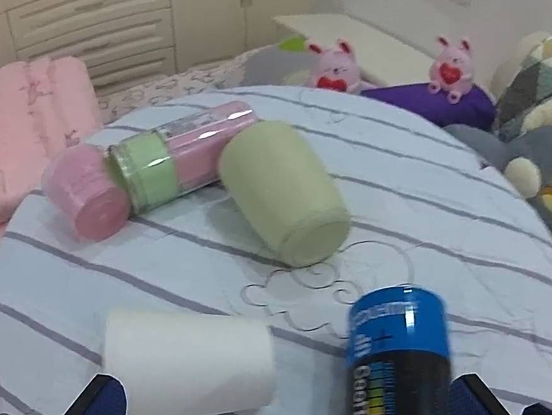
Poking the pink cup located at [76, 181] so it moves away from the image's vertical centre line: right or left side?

right

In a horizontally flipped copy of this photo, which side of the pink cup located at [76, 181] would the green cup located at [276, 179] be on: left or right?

left

